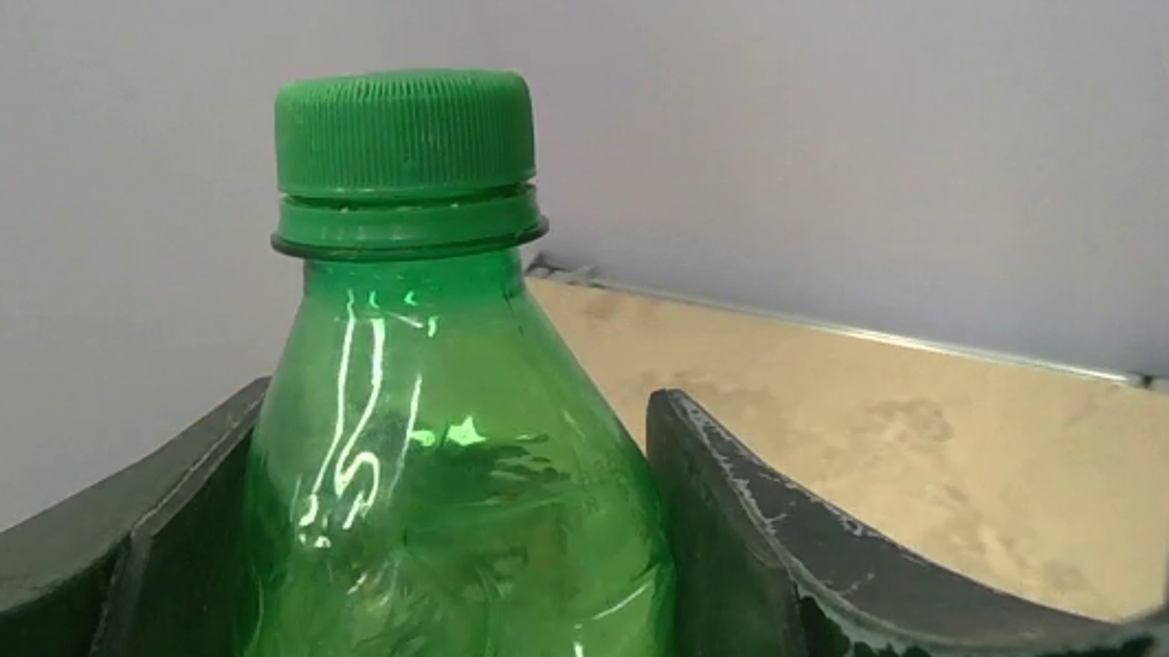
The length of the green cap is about 0.03 metres.
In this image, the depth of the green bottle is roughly 0.10 metres.
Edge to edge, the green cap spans 0.02 metres.
